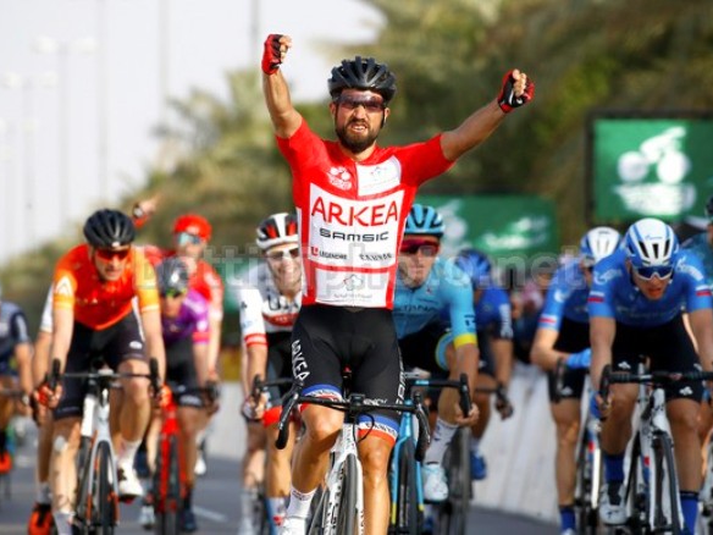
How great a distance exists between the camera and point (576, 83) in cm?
3838

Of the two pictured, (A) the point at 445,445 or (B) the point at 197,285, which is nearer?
(A) the point at 445,445

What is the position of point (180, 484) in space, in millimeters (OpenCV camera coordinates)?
(-1249, 1534, 13303)

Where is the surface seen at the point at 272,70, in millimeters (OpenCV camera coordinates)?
(-376, -887, 8453)

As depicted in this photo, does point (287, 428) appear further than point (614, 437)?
No

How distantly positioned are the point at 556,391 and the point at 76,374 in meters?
3.49

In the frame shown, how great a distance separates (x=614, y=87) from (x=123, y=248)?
20249mm

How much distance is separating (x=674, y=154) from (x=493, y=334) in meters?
11.2

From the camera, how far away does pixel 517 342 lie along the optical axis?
1744 centimetres

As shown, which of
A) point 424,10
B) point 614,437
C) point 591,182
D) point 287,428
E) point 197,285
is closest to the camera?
point 287,428

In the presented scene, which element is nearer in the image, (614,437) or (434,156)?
(434,156)

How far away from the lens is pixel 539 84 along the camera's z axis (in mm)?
29005

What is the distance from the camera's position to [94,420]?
11560mm

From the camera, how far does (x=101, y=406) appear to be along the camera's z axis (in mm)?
11544

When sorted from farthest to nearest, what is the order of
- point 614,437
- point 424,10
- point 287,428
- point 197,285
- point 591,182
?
point 424,10 → point 591,182 → point 197,285 → point 614,437 → point 287,428

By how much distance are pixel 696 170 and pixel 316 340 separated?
16994 mm

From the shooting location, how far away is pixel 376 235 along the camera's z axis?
8.72m

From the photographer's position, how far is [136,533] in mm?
15224

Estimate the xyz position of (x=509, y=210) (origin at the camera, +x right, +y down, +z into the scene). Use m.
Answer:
(2.70, -1.00, 33.10)

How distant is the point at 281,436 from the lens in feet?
27.1

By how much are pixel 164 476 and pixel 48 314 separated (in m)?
1.53

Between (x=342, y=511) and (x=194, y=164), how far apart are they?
125 feet

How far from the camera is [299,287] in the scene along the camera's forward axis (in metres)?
11.8
